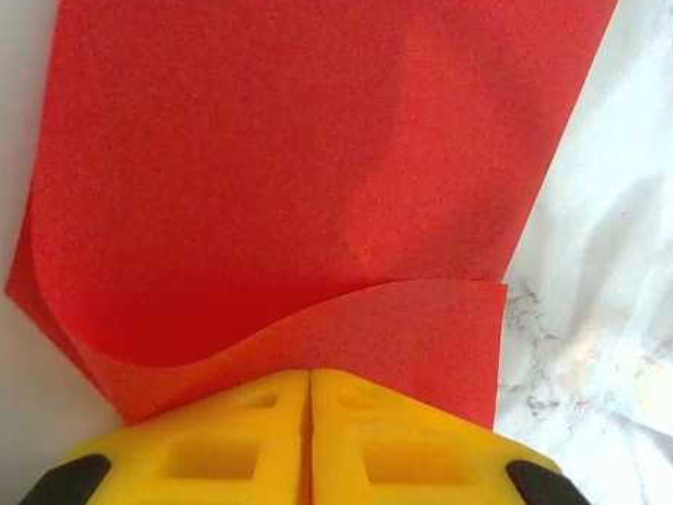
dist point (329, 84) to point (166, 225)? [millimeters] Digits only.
27
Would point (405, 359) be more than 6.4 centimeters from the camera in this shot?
Yes
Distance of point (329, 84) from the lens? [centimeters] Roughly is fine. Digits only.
7
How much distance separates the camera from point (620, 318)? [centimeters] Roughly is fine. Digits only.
21
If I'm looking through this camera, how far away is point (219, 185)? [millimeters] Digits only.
66
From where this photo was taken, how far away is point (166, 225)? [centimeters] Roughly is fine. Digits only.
6
